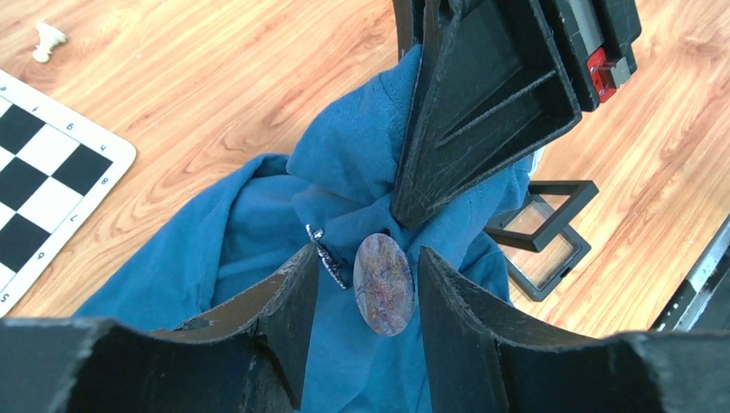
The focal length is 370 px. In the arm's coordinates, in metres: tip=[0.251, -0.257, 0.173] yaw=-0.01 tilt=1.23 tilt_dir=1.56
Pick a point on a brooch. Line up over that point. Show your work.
Brooch: at (383, 284)
Where the gripper would land: (368, 256)
Gap right in the image ≈ 0.006 m
Gap up in the image ≈ -0.011 m
Image right, in the arm's axes = (cos(yaw), sin(yaw)) = (cos(-0.01), sin(-0.01)) = (1.000, -0.010)
Image up, in the arm's axes = (-sin(yaw), cos(yaw)) = (0.010, 1.000)
Move = gap right · image right + gap up · image up = 0.006 · (1.000, -0.010) + (-0.011) · (0.010, 1.000) = (0.006, -0.011) m
Target = tip + move = (0.251, -0.257) + (0.006, -0.011) = (0.257, -0.268) m
Length of the move = √(0.006² + (-0.011)²) = 0.013 m
Lined up before moving (within 0.02 m)? 0.013 < 0.02, so yes
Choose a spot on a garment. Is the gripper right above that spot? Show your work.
Garment: at (258, 215)
Where the gripper would land: (368, 256)
Gap right in the image ≈ -0.082 m
Gap up in the image ≈ 0.055 m
Image right, in the arm's axes = (cos(yaw), sin(yaw)) = (cos(-0.01), sin(-0.01)) = (1.000, -0.010)
Image up, in the arm's axes = (-sin(yaw), cos(yaw)) = (0.010, 1.000)
Move = gap right · image right + gap up · image up = -0.082 · (1.000, -0.010) + 0.055 · (0.010, 1.000) = (-0.081, 0.056) m
Target = tip + move = (0.251, -0.257) + (-0.081, 0.056) = (0.170, -0.201) m
Length of the move = √((-0.081)² + 0.056²) = 0.098 m
Lined up (within 0.02 m)? 0.098 ≥ 0.02, so no
